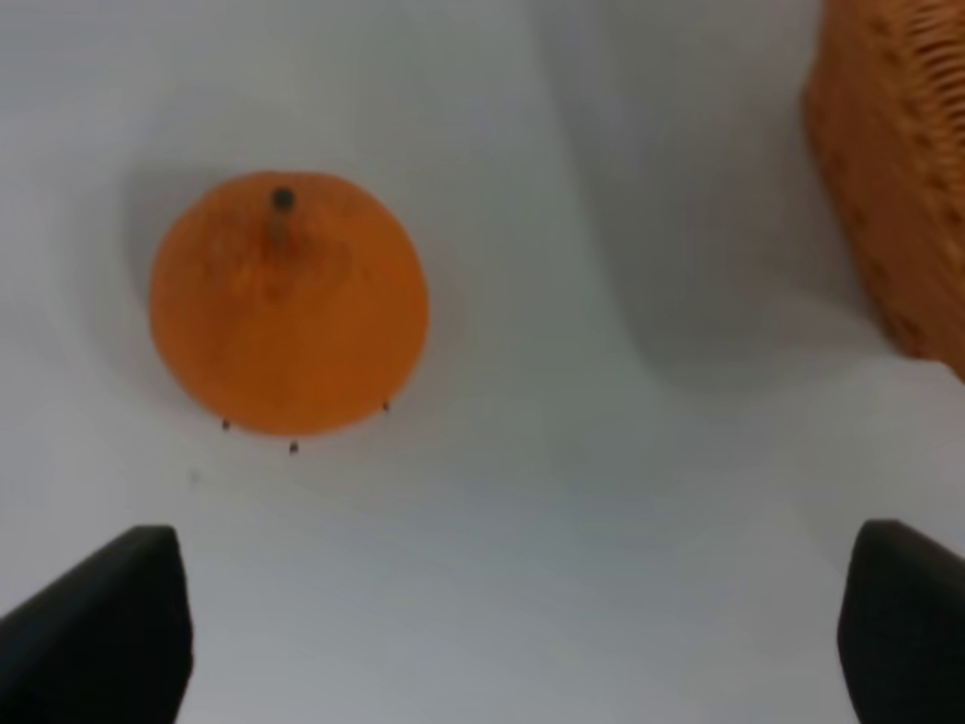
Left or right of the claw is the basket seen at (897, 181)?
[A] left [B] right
B
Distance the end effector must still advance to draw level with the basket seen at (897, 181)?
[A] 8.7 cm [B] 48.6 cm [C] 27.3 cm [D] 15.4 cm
D
